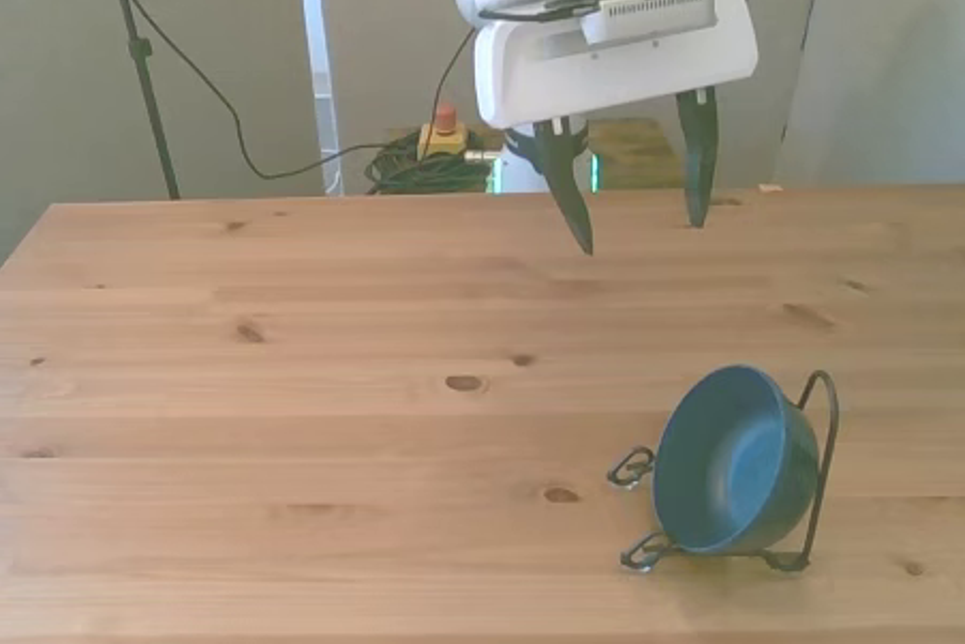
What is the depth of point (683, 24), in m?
0.581
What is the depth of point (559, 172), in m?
0.589
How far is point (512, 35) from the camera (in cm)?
55.4
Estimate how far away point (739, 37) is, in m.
0.587
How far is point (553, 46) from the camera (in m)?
0.567
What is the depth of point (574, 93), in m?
0.572
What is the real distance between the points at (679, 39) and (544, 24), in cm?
9.8
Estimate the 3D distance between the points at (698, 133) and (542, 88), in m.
0.123
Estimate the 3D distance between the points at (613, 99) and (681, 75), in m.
0.052
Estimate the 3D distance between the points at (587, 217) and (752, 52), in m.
0.162
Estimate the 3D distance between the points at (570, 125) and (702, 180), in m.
0.108
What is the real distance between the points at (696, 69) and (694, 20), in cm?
3.4
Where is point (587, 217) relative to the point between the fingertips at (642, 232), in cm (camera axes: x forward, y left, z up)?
-2.1, 4.5, 1.0
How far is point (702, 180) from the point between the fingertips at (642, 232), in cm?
5.5
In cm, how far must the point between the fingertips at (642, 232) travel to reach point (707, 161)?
6.7
